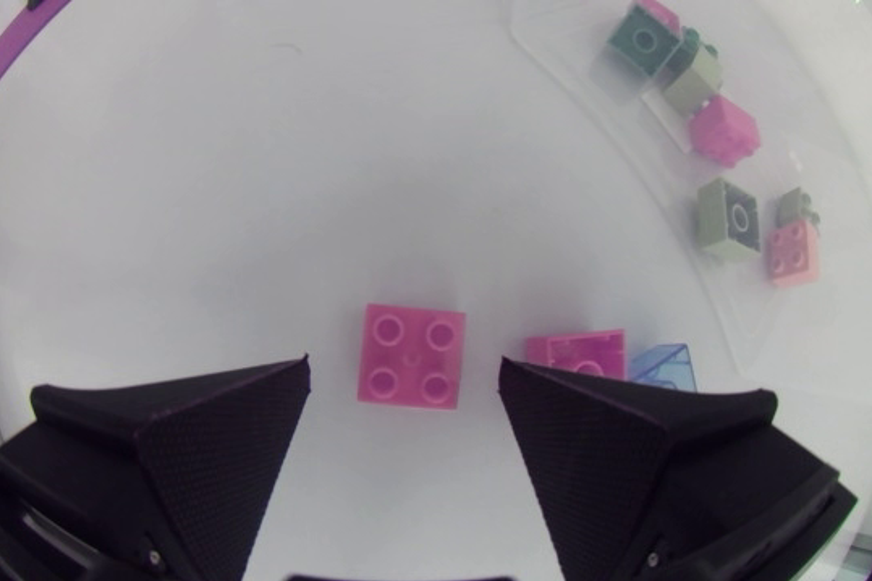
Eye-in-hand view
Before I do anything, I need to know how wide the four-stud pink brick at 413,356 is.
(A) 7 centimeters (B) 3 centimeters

B

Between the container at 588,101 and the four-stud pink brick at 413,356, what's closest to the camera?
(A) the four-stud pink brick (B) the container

A

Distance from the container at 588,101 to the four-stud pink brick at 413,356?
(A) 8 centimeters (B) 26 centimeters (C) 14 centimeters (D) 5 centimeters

C

